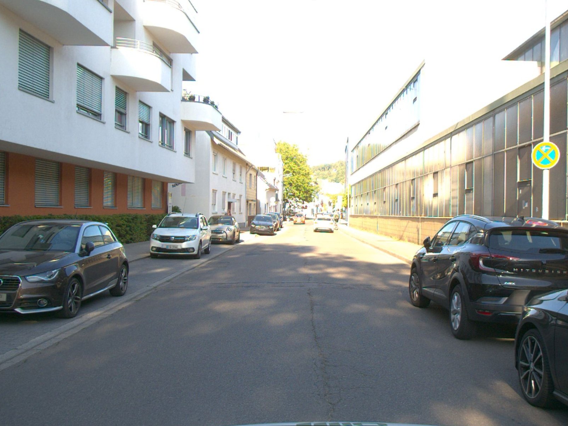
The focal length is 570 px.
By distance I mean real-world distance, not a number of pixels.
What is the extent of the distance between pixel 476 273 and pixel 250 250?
61.5 ft

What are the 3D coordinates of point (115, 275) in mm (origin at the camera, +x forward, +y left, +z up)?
(10658, 3083, -1086)

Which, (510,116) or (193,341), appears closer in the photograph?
(193,341)

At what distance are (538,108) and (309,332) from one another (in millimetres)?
10056

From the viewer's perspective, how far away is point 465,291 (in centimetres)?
729

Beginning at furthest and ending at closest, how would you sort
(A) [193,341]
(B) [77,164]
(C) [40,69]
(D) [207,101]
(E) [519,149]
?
(D) [207,101] > (B) [77,164] > (C) [40,69] > (E) [519,149] > (A) [193,341]

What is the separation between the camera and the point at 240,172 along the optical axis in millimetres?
54114

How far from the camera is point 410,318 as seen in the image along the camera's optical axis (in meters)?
8.57

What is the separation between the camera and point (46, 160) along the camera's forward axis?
20048mm

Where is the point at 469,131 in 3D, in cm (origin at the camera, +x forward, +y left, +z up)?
(1998, -658, 276)

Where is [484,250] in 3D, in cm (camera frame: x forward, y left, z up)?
(715, -253, -45)

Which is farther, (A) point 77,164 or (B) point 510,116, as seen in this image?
(A) point 77,164

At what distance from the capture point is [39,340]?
7.44m

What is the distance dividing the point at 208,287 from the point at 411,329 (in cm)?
570

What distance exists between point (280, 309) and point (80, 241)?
343 centimetres

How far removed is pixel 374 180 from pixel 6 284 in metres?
39.2

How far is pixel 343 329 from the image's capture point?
24.9ft

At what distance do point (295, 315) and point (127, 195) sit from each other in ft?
68.6

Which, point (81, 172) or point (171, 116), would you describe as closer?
point (81, 172)

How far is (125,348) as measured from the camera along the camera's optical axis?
270 inches

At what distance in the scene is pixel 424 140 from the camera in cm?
2751

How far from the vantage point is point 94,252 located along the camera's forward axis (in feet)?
31.9

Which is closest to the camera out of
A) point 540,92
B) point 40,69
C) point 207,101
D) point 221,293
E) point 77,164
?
point 221,293
